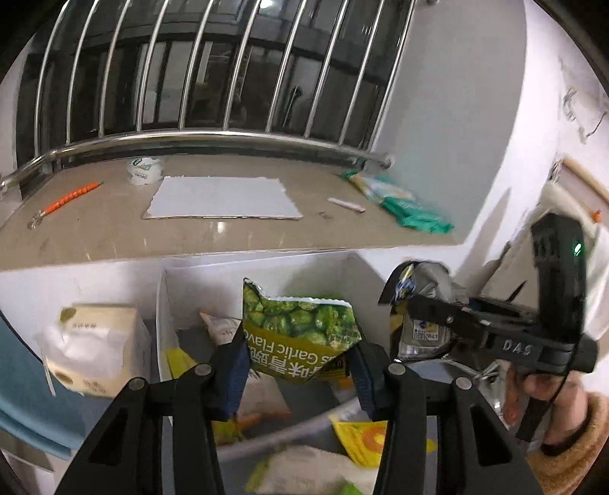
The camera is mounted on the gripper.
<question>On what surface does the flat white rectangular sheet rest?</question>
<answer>The flat white sheet rests on the brown ledge in front of the metal bars.</answer>
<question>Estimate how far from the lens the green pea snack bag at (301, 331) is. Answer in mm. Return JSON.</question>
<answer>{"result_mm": 93}</answer>
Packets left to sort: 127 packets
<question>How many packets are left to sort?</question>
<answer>There are 127 packets left to sort.</answer>
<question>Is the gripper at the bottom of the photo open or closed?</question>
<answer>The gripper is partly open, with its jaws apart on either side of a packet.</answer>
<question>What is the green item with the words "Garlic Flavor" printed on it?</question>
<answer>A snack packet</answer>
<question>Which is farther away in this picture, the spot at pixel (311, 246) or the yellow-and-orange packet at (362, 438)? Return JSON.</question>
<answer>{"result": "spot at pixel (311, 246)"}</answer>
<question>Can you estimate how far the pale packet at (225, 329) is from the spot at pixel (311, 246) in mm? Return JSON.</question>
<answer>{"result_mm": 173}</answer>
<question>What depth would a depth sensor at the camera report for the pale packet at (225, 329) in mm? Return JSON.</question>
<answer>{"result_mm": 276}</answer>
